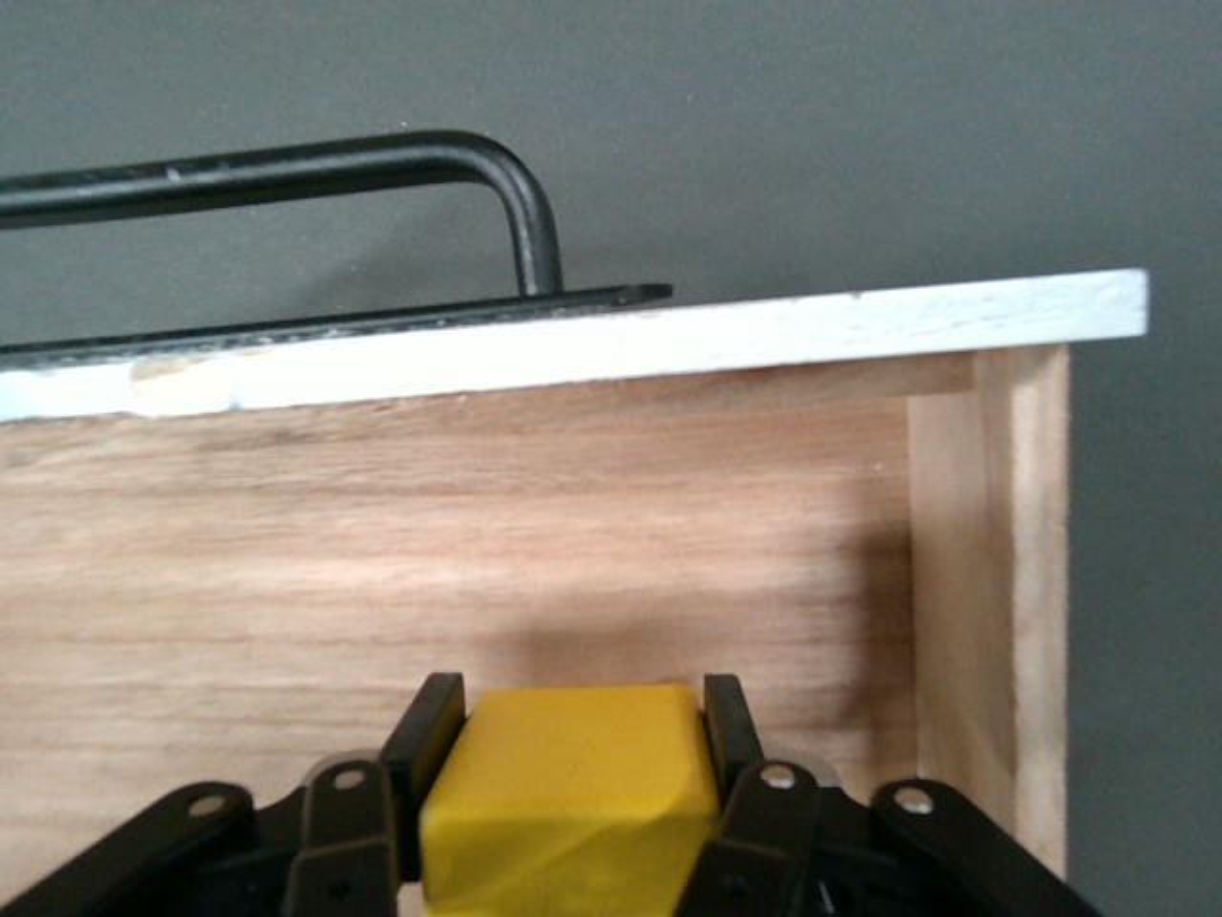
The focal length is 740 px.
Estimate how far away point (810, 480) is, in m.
0.169
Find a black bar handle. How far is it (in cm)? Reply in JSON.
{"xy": [422, 157], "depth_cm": 12.9}
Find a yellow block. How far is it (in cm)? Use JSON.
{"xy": [569, 807], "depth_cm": 11.7}
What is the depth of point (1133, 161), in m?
0.259
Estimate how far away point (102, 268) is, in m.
0.277
